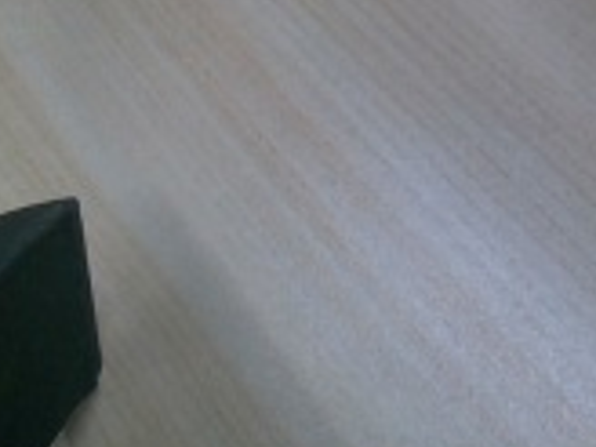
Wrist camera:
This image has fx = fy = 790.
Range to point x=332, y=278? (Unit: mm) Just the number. 138
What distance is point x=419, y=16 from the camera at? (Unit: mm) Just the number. 157
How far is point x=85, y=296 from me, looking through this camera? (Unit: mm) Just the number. 99
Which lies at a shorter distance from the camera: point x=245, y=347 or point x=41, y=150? point x=245, y=347
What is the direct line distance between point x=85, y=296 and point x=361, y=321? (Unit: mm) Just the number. 51
